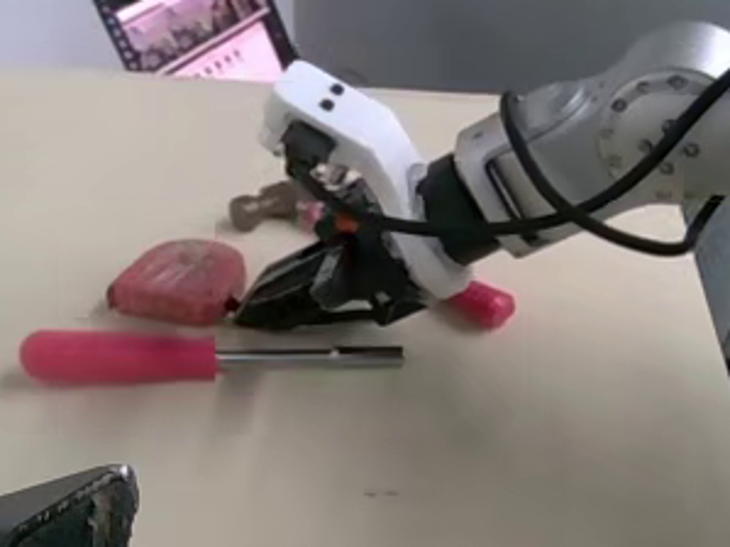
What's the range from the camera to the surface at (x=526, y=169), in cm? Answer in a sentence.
I'd estimate 38.6 cm.
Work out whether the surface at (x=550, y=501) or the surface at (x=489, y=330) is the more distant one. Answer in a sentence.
The surface at (x=489, y=330), it's more distant.
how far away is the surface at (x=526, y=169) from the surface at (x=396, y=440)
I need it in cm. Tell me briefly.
Around 12.1 cm, point to point.
